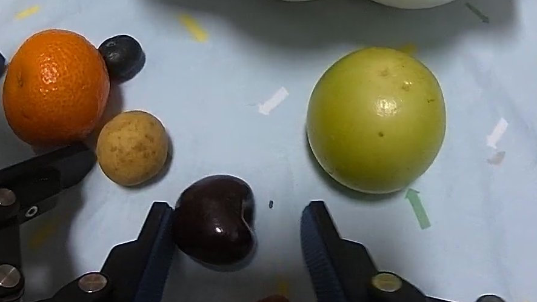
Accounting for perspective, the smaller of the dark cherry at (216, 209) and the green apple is the dark cherry.
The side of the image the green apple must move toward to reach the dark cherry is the left.
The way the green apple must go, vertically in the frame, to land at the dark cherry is down.
